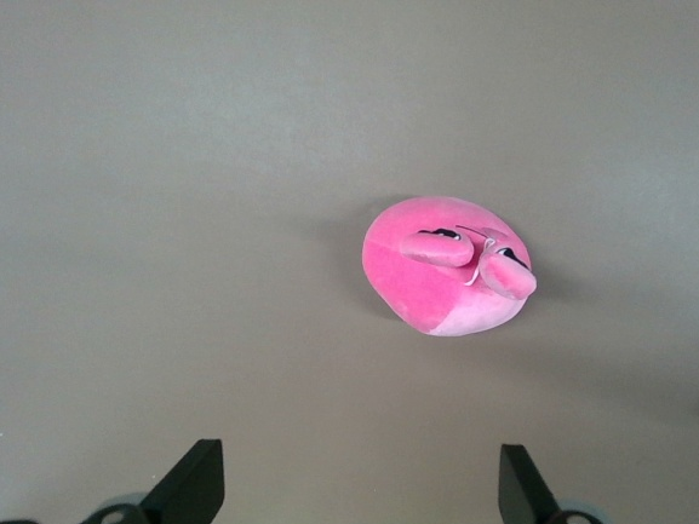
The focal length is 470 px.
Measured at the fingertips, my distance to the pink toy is 289mm.
